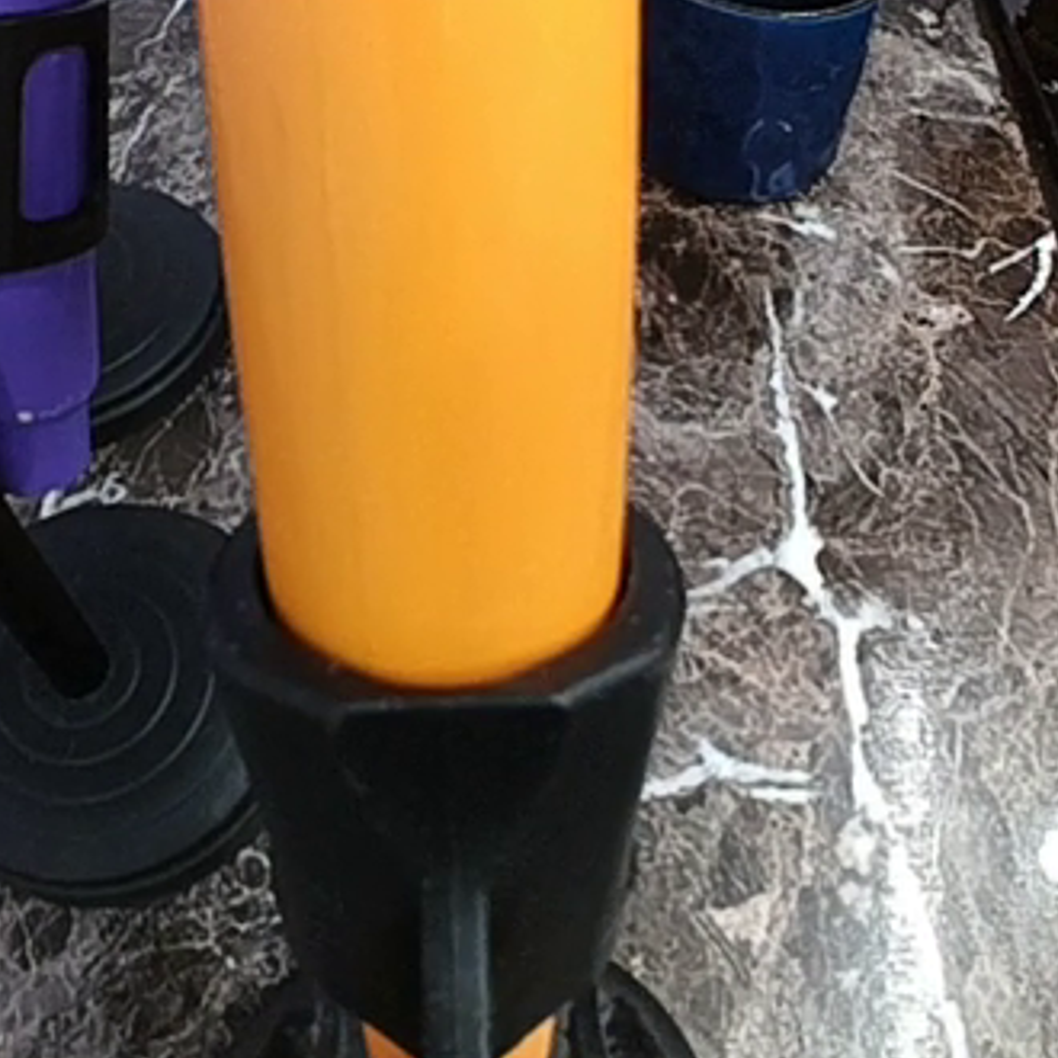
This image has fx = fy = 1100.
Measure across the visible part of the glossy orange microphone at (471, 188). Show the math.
Real size ~ 3.0 cm
Endpoints: (221, 194), (637, 185)
Apparent size = sqrt((637 - 221)**2 + (194 - 185)**2) = 416 px
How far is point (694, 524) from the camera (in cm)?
30.4
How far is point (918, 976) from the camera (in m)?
0.228
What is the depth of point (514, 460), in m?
0.079
